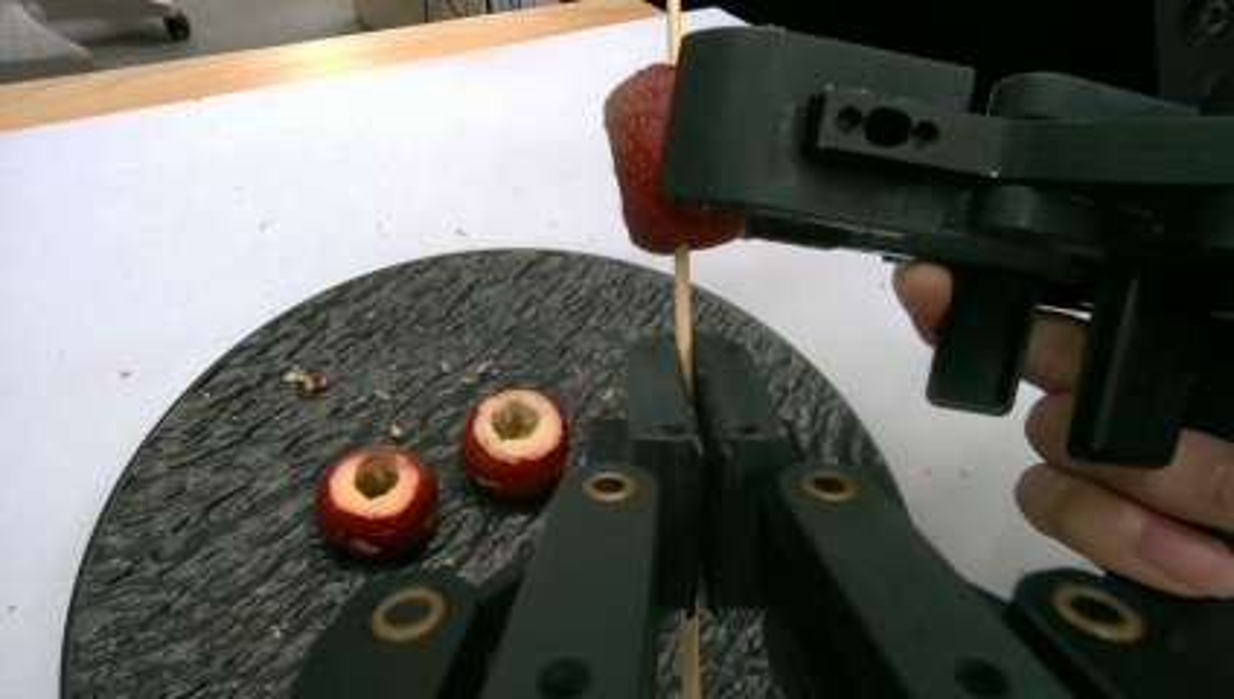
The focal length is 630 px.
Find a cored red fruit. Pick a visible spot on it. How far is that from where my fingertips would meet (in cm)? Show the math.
Where the fingertips would meet: at (671, 391), depth ≈ 11.4 cm
Cored red fruit: at (516, 432), depth ≈ 17.9 cm
Ahead = object depth - fingertip depth = 17.9 - 11.4 = 6.5 cm
Right of the fingertips ≈ -3.8 cm
Down from the fingertips ≈ 1.6 cm
Straight-line distance = sqrt(ahead^2 + right^2 + down^2) = sqrt(6.5^2 + (-3.8)^2 + 1.6^2) = 7.7 cm
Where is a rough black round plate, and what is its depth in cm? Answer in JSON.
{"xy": [216, 583], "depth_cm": 14.8}
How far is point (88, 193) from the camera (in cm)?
26.0
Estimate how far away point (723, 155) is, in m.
0.095
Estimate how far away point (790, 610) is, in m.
0.068
